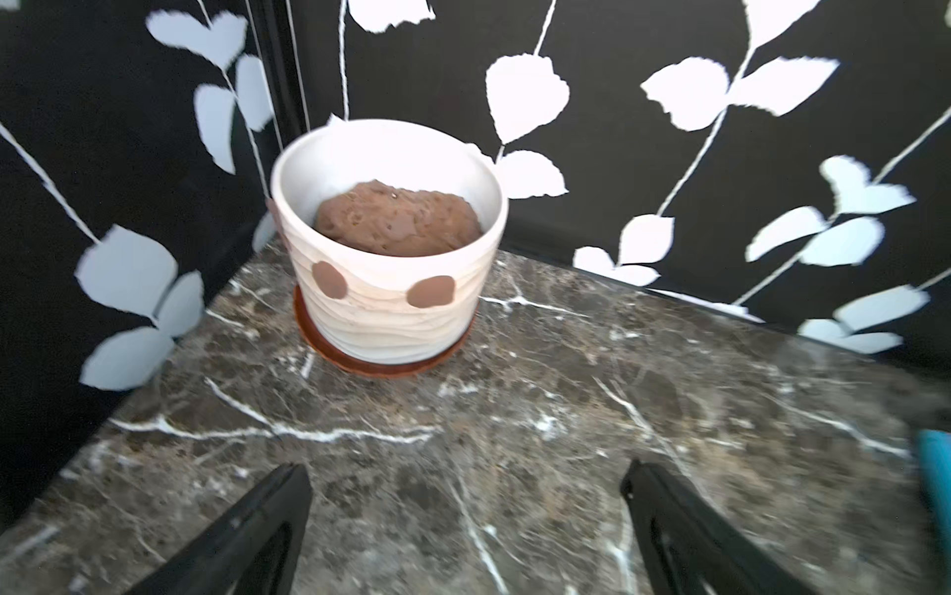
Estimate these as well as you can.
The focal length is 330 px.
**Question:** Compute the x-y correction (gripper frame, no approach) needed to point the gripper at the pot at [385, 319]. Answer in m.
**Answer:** The in-plane displacement from the gripper axis to the pot at [385, 319] amounts to 0.069m to the left and 0.060m down.

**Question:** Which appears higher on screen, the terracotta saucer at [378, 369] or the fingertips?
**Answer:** In the 2D image, the terracotta saucer at [378, 369] appears higher than the fingertips.

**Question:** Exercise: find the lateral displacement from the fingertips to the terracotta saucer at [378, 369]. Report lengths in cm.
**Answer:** The horizontal offset in the image from the tool tip to the terracotta saucer at [378, 369] is 9.0cm to the left.

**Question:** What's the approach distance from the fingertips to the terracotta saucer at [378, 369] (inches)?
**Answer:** Along the gripper's pointing direction, the terracotta saucer at [378, 369] lies ahead of the fingertips by 8.1in.

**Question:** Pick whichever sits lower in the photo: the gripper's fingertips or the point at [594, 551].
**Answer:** The point at [594, 551] is lower in the photo.

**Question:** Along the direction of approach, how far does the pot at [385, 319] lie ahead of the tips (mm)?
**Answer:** In the gripper's forward direction, the gap from the tips to the pot at [385, 319] measures 176mm.

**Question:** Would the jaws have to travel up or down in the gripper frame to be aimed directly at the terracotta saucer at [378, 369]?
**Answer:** For pointing at the terracotta saucer at [378, 369], the required vertical shift in the end effector's frame is down.

